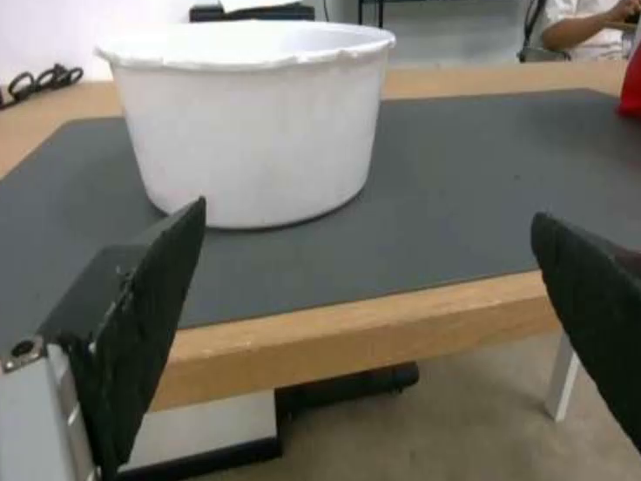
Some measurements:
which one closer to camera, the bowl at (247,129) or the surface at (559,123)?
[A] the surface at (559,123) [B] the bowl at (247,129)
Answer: B
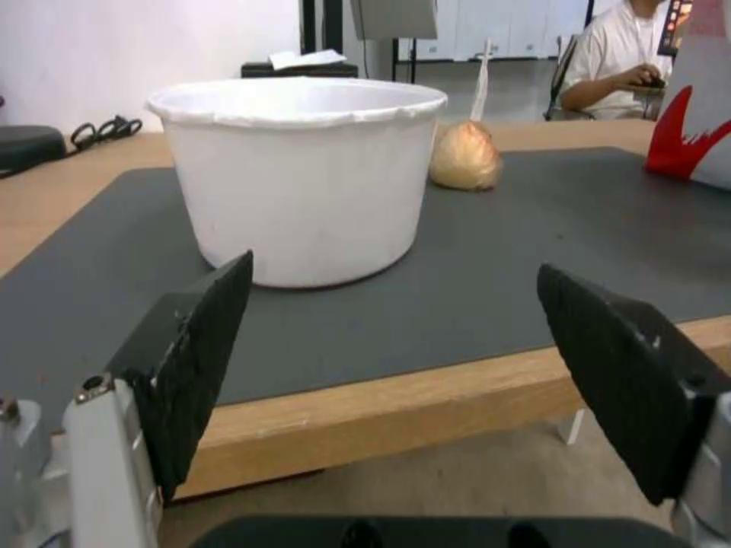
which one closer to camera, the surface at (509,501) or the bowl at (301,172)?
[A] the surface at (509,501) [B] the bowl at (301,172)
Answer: B
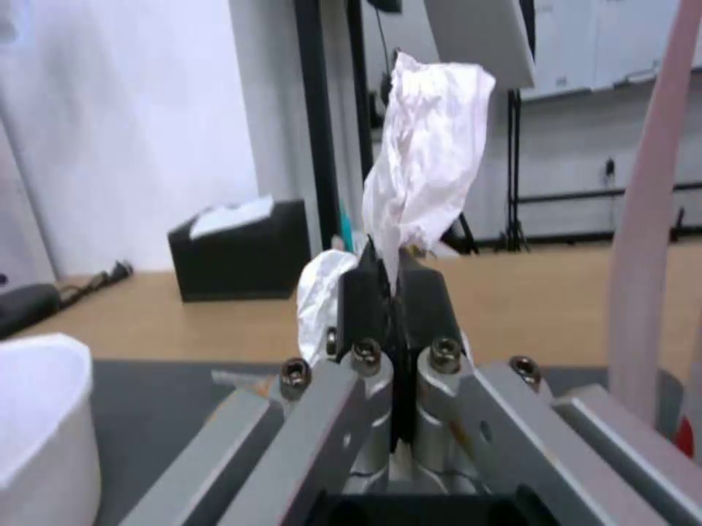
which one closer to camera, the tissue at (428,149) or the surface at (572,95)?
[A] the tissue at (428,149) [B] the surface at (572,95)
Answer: A
